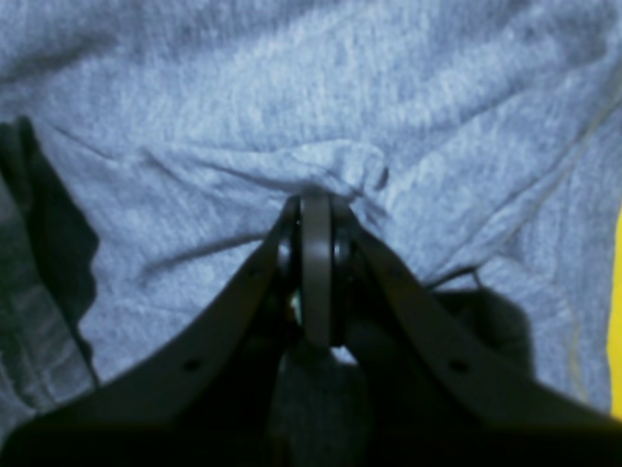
### the depth at the surface at 144,185? Reply in plain English.
The estimated depth of the surface at 144,185 from the camera is 11.8 cm.

### Is it more than 2.7 cm from the camera to the surface at 473,377? Reply YES or NO.
YES

### I want to know how far the surface at 125,224 is from the camera. Reply in plain English.
The distance from the camera to the surface at 125,224 is 12.0 cm.

